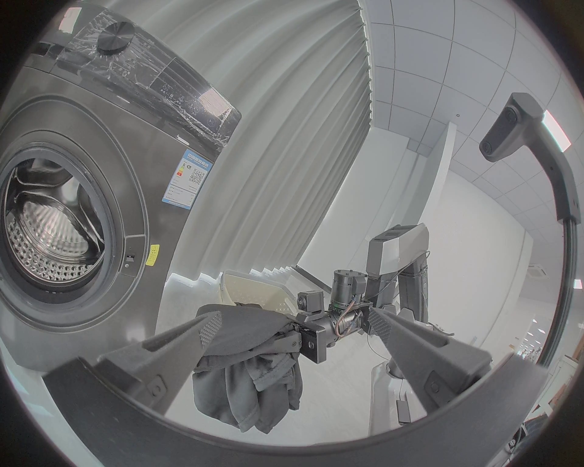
**Can you tell how far the spot at <165, 269> is from the camera?**
12.2 inches.

**If I drew a straight line from the spot at <337, 152> to the spot at <271, 274>, how long would it be?**
65.1 inches.

**What distance is the spot at <212, 282> from the camera at?**
42.3 inches.

**Next, the distance between the spot at <165, 269> and the spot at <213, 287>.**
32.6 inches.

